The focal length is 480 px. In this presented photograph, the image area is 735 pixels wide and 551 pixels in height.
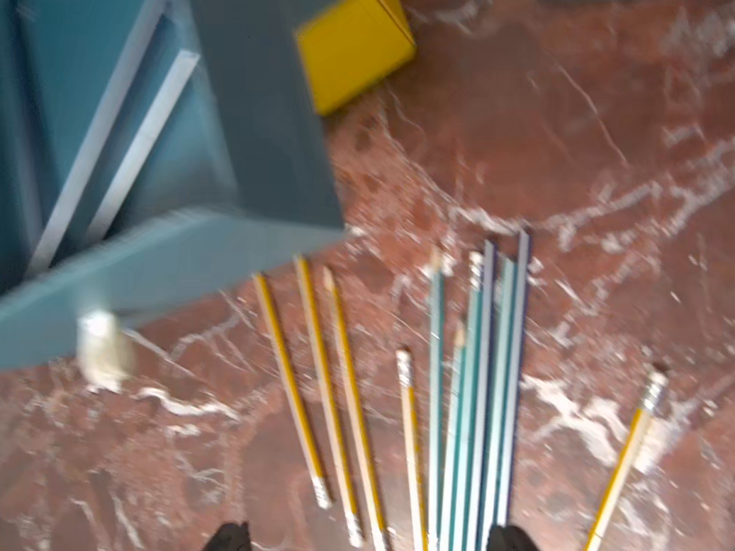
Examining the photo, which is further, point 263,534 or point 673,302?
point 263,534

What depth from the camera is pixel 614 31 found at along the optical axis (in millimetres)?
257

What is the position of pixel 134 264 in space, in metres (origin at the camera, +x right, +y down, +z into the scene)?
(-0.059, -0.003, 0.122)

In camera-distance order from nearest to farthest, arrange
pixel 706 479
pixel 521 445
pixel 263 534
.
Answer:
1. pixel 706 479
2. pixel 521 445
3. pixel 263 534

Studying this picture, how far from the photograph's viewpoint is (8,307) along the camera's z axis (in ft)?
0.440

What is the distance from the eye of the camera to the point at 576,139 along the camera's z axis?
0.866 feet

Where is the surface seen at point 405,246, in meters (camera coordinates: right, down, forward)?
(0.025, -0.017, 0.310)

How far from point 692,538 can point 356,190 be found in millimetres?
258

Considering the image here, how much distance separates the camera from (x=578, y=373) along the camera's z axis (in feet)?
0.848

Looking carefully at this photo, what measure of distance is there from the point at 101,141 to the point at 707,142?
0.286 metres

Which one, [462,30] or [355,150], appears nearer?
[462,30]

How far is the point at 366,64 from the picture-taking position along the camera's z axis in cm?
30.2

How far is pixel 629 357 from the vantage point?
247 millimetres

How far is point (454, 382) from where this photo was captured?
28.5cm

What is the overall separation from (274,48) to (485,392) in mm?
206

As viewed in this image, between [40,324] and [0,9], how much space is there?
19.8 cm

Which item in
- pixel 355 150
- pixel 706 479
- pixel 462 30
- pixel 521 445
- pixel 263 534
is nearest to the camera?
pixel 706 479

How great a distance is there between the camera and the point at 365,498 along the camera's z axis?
0.316 metres

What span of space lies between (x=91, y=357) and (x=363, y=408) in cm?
18.7

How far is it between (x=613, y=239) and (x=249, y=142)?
209mm

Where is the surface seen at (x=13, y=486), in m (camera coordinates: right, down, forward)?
(-0.382, 0.212, 0.517)

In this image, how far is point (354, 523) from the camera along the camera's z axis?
1.028 feet
